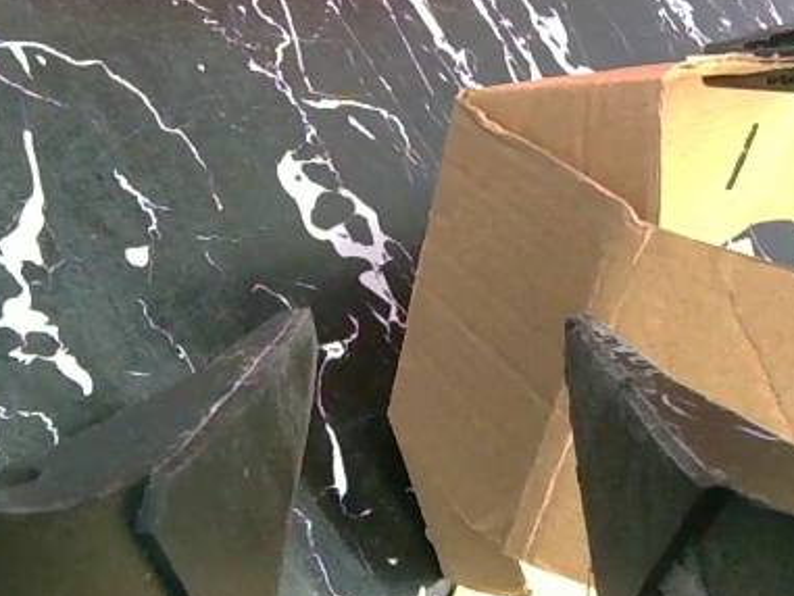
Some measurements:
**Question:** How far should the hand move laterally to line up with the cardboard near <592, 192>?
**Answer:** 2.9 centimetres to the right.

**Question:** I want to know how far the cardboard near <592, 192> is from the camera.
**Answer:** 15.0 centimetres.

